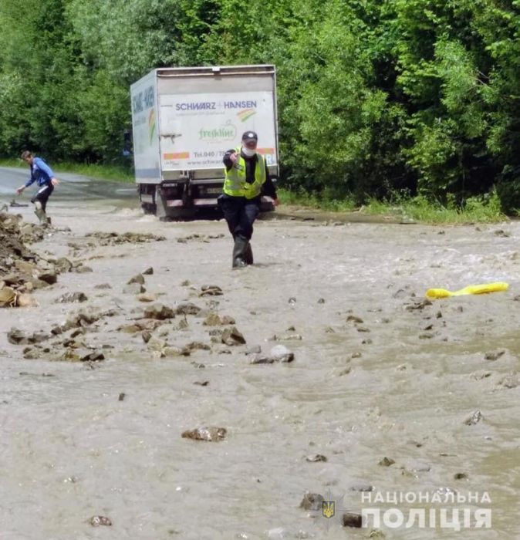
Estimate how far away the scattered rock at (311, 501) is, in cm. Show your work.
Edge pixels: (300, 502), (323, 502)
True span ≈ 10.6 cm
Apparent span = 323 − 300 = 23 px
Focal length ≈ 1180 px
Distance from the camera = focal length × true span / apparent span = 1180 × 10.6 / 23 = 543.8 cm
